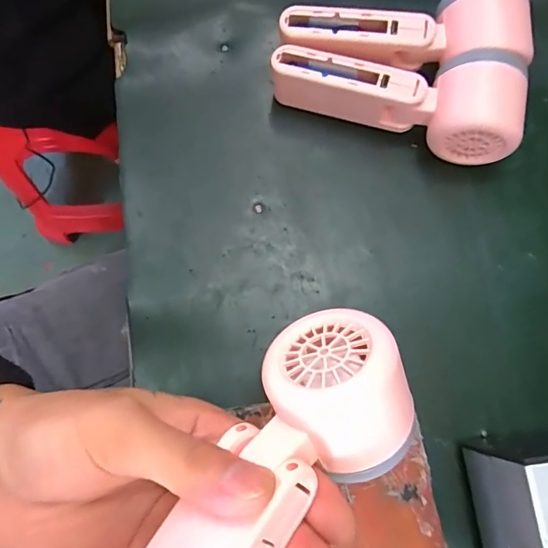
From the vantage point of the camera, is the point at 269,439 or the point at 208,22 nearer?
the point at 269,439

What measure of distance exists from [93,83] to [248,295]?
1.314 feet

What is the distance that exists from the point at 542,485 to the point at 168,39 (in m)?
0.367

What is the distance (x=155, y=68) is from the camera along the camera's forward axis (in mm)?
347

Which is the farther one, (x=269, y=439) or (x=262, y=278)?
(x=262, y=278)

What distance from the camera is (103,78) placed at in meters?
0.560

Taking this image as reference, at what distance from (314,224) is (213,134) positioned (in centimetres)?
9.8

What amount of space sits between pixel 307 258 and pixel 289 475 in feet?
0.565

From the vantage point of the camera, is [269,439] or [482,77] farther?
[482,77]

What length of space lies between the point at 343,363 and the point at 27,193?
888mm

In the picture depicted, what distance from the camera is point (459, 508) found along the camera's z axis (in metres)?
0.293

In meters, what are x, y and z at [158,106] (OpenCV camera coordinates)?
(-0.083, -0.121, 0.342)

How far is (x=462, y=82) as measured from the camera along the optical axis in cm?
30.0

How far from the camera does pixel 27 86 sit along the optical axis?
0.571 metres

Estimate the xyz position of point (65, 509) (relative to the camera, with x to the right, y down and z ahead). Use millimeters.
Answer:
(-87, 99, 198)

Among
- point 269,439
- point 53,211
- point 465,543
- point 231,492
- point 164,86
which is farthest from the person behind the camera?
point 53,211

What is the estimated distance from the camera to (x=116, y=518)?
0.205 metres

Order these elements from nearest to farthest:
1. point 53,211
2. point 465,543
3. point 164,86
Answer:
1. point 465,543
2. point 164,86
3. point 53,211

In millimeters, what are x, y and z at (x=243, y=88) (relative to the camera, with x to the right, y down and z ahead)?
(-23, -138, 353)

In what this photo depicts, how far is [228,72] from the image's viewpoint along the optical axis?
354 millimetres

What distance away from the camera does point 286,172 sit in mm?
341

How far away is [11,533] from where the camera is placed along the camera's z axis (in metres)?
0.196

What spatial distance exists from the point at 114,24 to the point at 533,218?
1.102 feet
